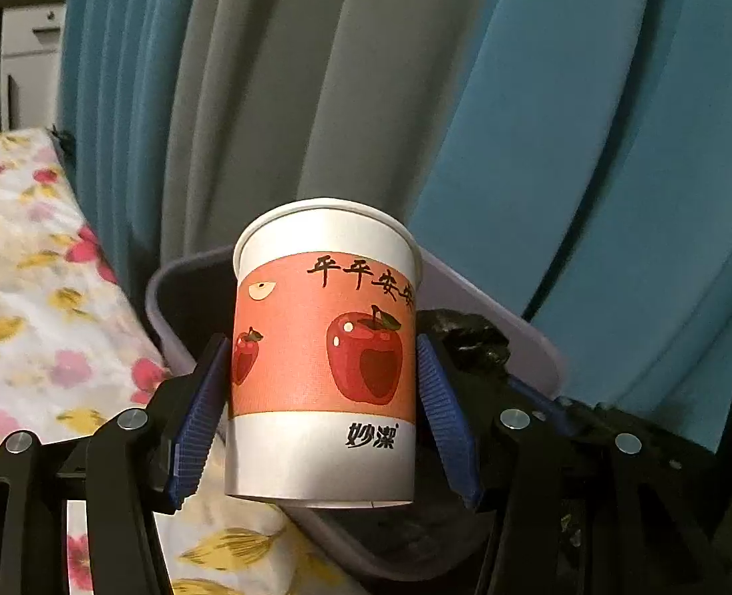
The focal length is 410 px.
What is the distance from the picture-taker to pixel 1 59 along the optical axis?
2.138ft

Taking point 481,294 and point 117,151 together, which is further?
point 117,151

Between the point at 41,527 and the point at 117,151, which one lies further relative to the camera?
the point at 117,151

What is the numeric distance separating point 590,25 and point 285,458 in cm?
29.9

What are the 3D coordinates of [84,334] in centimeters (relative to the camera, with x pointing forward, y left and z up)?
(21.7, 17.9, -3.0)

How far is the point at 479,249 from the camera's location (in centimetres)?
32.8

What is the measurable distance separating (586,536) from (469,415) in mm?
39

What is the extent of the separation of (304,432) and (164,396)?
3.3 centimetres

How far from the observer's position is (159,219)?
51.7 cm

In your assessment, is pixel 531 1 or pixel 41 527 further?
pixel 531 1

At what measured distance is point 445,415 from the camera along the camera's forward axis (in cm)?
9.1

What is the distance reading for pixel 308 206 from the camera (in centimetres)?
11.3

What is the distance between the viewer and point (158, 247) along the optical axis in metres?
0.550

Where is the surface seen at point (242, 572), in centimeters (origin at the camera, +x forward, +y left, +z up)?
(15.6, 5.3, -13.4)

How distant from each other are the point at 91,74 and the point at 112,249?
1.313 ft

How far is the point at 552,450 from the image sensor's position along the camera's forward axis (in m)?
0.070

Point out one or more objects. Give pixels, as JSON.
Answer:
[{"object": "orange apple-printed band", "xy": [322, 358]}]

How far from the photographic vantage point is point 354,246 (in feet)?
0.362
